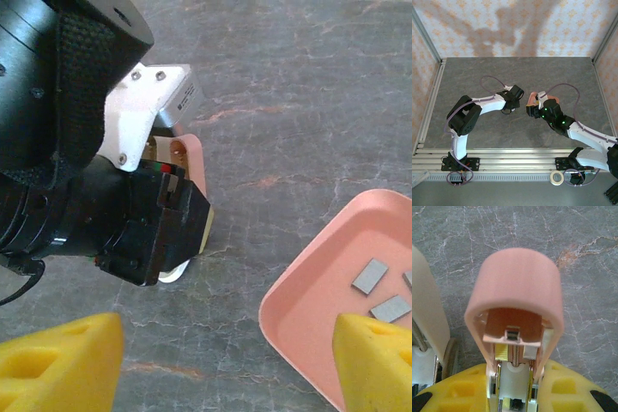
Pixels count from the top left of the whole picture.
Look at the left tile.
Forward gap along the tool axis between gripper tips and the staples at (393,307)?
9.7 cm
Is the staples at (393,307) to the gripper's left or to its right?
right
